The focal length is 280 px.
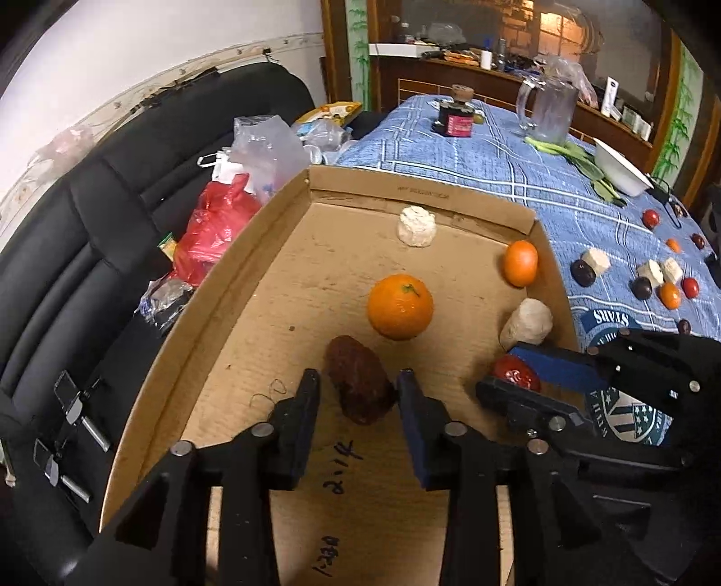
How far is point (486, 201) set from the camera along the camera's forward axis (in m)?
0.198

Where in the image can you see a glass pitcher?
(548, 108)

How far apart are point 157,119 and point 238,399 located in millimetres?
972

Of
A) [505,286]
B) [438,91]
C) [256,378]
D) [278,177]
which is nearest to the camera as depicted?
[256,378]

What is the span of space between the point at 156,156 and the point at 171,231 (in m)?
0.260

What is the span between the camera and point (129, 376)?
0.519m

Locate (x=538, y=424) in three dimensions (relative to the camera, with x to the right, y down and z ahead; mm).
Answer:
(71, 48, 85)

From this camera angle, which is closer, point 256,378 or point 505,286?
point 256,378

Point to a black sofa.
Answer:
(90,217)

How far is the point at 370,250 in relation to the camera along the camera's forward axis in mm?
204

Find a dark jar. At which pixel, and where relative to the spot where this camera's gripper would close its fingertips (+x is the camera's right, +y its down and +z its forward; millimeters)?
[456, 115], offset (148, -321, 201)

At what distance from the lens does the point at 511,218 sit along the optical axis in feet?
0.653

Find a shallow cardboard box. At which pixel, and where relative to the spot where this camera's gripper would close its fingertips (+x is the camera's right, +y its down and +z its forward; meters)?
(271, 253), offset (-0.064, -0.072, 0.062)

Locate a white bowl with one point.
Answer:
[622,167]

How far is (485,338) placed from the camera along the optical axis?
160mm

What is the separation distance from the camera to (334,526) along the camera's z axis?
97 millimetres

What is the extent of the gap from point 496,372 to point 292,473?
103 millimetres

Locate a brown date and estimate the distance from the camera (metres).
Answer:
[358, 386], 0.114 metres

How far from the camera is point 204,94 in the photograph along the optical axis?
0.651m

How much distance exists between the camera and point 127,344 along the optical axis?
1.871 ft

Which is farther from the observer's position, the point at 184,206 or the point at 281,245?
the point at 184,206

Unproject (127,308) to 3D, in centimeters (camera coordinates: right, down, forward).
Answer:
(-68.0, 1.3, 60.1)

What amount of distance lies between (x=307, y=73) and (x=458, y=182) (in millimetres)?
1447
